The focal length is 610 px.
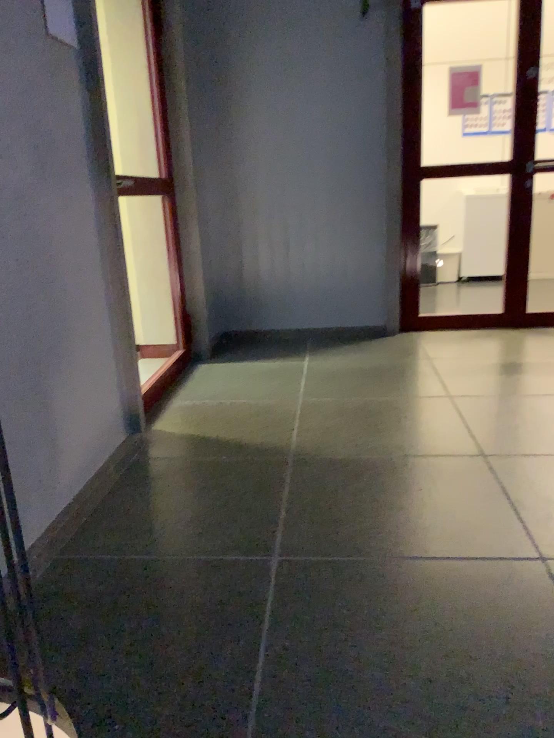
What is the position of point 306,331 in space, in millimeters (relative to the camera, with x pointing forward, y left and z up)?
(4305, -212, 207)

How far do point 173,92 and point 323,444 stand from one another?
2.38 m

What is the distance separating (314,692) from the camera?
4.12ft

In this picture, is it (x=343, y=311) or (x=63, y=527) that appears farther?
(x=343, y=311)

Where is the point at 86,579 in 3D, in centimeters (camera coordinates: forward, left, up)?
(165, 51, -59)

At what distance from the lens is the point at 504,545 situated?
1723 millimetres

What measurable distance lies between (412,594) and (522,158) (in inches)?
130

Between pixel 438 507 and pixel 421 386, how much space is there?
126 centimetres

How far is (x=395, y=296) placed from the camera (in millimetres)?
4176

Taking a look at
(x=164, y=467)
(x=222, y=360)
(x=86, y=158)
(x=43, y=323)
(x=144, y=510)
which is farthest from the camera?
(x=222, y=360)

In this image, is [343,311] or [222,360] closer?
[222,360]

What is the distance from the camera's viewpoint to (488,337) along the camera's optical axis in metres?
3.99

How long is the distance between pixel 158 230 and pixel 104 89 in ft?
4.99

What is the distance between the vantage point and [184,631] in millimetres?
1440

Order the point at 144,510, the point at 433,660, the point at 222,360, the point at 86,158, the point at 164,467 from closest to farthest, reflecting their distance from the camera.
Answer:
the point at 433,660
the point at 144,510
the point at 86,158
the point at 164,467
the point at 222,360

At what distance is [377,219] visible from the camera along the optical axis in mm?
4035

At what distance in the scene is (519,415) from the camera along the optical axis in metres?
2.65

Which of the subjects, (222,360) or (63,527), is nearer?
(63,527)

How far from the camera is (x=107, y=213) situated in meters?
2.27

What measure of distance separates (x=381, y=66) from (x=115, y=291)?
242 cm

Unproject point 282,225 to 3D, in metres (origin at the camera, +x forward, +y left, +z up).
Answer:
(4.12, -0.05, 0.92)

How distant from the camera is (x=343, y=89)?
385 cm

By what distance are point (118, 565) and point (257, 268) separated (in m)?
2.80
